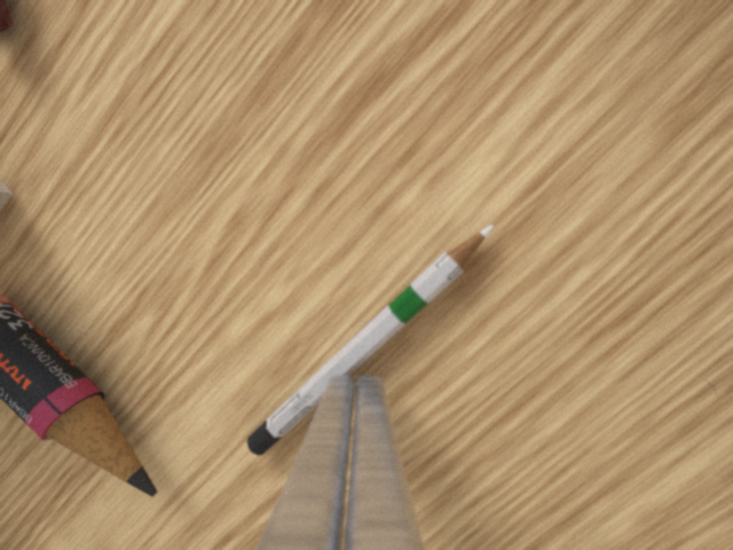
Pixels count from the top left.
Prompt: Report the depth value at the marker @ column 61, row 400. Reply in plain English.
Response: The marker @ column 61, row 400 has a depth from the camera of 11.1 centimetres.

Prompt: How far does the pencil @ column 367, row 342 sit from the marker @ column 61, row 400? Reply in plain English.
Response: The vector from the marker @ column 61, row 400 to the pencil @ column 367, row 342 has a length of 9.5 centimetres.

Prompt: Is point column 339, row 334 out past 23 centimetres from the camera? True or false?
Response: false

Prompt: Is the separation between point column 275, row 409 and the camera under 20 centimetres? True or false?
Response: true

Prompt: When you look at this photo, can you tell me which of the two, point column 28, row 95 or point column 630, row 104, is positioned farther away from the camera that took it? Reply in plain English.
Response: As for point column 28, row 95 and point column 630, row 104, the farther away is point column 28, row 95.

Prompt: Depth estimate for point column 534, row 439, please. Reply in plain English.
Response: Measured from the camera, point column 534, row 439 is 10.3 centimetres away.

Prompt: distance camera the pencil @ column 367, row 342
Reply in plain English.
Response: The depth of the pencil @ column 367, row 342 is 10.2 centimetres.

